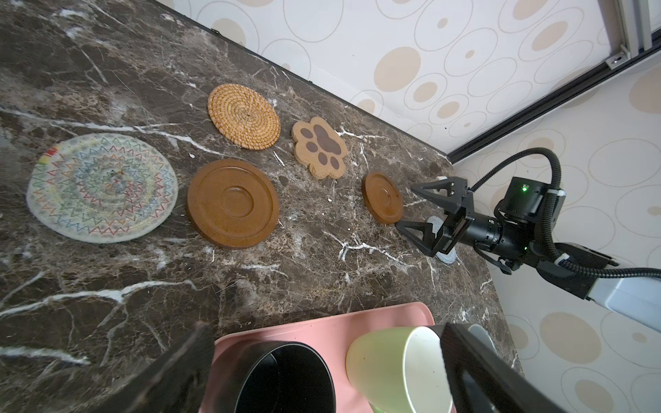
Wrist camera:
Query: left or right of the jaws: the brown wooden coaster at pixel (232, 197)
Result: left
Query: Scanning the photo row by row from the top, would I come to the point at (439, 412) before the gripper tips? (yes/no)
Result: no
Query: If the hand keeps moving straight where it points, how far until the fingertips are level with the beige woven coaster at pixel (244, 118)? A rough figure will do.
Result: 30 centimeters
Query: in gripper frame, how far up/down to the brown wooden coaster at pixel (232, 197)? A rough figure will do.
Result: 3 centimeters down
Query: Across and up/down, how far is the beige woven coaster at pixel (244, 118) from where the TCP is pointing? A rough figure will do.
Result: 12 centimeters to the left; 4 centimeters up
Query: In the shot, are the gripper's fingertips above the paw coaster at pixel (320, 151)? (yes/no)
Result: no
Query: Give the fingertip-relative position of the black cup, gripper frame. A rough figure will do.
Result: 5 centimeters to the left; 17 centimeters down; 8 centimeters forward
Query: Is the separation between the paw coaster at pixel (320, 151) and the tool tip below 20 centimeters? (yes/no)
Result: no
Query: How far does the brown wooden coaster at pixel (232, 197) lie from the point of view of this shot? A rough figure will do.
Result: 29 centimeters
